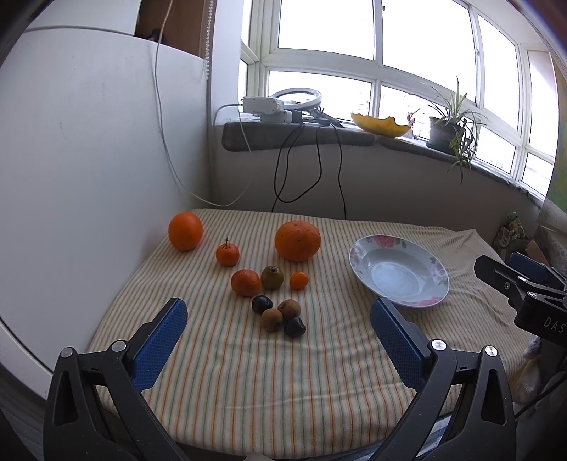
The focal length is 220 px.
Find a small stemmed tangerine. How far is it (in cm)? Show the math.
Position in the image: (228, 254)
Endpoints: (219, 264), (236, 245)
Size in pixels = √((236 - 219)² + (264 - 245)²) = 25 px
Actual size ≈ 3.9 cm
Distance = focal length · actual size / size in pixels = 220 · 3.9 / 25 = 34.3 cm
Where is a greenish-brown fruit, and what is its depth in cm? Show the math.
Position in the image: (272, 277)
Endpoints: (272, 265), (272, 290)
Size in pixels = 290 - 265 = 25 px
Actual size ≈ 3.5 cm
Distance = focal length · actual size / size in pixels = 220 · 3.5 / 25 = 30.8 cm
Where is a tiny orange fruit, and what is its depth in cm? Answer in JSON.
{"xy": [298, 280], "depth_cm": 30.0}
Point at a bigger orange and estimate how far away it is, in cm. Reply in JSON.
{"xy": [298, 240], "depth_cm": 33.3}
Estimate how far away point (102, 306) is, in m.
0.224
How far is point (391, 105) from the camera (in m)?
1.066
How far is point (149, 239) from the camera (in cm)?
35.5
